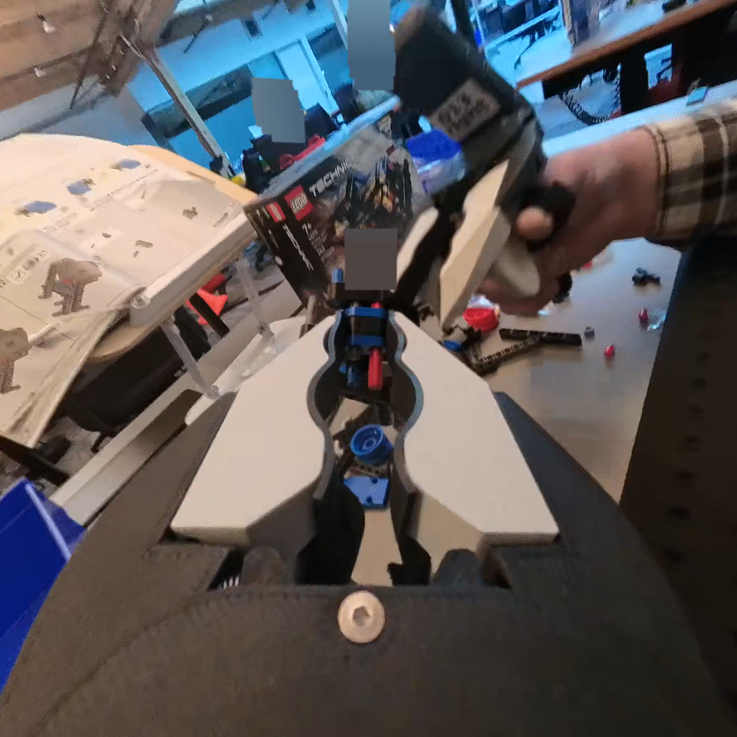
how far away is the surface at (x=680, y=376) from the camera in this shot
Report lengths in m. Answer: ~0.230 m
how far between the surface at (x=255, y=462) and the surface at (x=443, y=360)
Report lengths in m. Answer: ~0.057 m
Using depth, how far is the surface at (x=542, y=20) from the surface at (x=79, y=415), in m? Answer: ~6.304 m
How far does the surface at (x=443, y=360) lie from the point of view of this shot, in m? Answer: ~0.106 m
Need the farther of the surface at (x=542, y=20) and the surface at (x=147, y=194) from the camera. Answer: The surface at (x=542, y=20)
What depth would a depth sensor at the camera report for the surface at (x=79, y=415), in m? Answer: ~1.278 m
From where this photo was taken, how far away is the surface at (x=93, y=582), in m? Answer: ~0.057 m
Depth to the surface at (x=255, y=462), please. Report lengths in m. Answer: ~0.076 m
